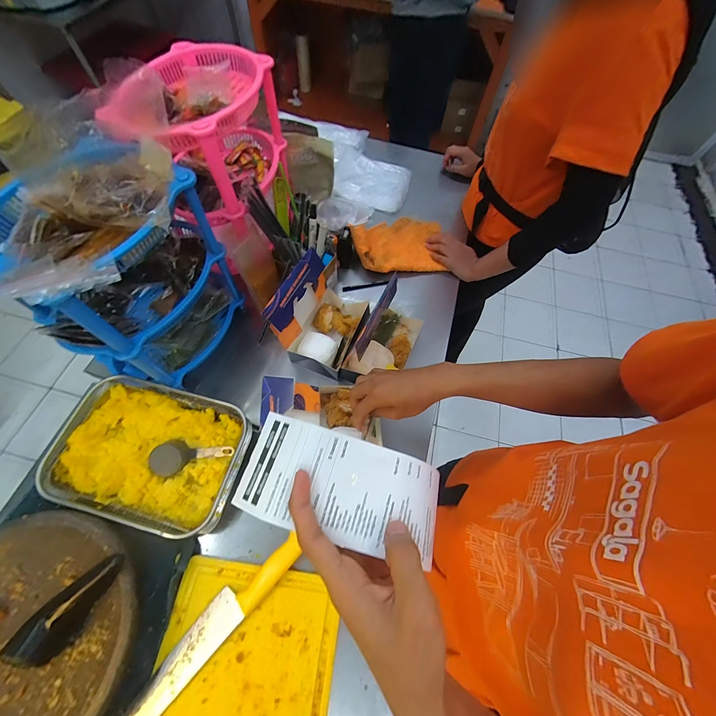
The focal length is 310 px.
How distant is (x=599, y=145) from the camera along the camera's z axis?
49.7cm

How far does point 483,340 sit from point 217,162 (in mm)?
1610

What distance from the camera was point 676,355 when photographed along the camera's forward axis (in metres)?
0.305

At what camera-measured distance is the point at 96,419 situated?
540mm

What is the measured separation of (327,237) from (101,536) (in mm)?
629

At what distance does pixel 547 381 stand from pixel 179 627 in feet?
2.042

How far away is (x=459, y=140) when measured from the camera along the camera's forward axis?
2291 millimetres

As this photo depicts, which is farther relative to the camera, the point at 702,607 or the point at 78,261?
the point at 78,261

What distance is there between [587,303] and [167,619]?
2.182 meters

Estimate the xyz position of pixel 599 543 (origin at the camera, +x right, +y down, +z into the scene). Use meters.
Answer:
(0.169, 0.130, 0.219)

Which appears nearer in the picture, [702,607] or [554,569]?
[702,607]

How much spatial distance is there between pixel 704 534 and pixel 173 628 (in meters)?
0.613

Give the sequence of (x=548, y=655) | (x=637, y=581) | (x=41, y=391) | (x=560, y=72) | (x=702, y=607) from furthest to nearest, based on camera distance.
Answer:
(x=41, y=391) → (x=560, y=72) → (x=548, y=655) → (x=637, y=581) → (x=702, y=607)

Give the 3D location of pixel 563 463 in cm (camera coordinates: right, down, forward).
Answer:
(19.9, 10.2, 30.3)

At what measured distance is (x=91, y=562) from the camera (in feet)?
1.453

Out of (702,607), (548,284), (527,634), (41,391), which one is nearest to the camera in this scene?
(702,607)

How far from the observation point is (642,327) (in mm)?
1730

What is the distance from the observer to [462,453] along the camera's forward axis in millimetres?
1446

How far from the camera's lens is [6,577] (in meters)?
0.433

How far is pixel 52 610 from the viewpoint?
0.398m

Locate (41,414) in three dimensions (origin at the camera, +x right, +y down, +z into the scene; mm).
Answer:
(-1357, 240, 1336)

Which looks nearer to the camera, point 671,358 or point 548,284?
point 671,358

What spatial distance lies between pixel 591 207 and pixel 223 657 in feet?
3.145
